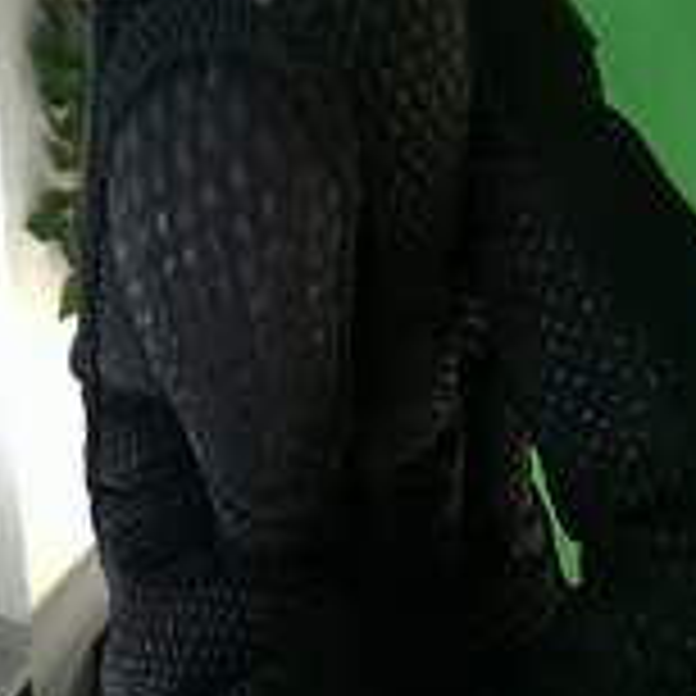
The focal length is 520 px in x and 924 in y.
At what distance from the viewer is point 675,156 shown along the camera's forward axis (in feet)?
3.408

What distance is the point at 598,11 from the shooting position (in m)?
1.015

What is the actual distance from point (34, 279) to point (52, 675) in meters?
1.374

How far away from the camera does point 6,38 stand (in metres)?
2.450

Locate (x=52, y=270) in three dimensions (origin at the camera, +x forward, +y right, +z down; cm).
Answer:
(282.3, -167.5, -24.5)

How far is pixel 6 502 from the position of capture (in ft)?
9.209

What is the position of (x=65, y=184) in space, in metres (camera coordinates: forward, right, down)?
(2.795, -1.591, -0.518)

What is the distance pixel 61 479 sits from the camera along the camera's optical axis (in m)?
3.054

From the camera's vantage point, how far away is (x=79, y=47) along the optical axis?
2.552 metres

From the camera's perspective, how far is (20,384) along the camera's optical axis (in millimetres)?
2737

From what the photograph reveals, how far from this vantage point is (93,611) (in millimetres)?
3382

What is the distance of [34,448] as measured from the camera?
2.860 metres

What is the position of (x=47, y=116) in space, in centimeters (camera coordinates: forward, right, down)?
(264.1, -161.3, -69.9)
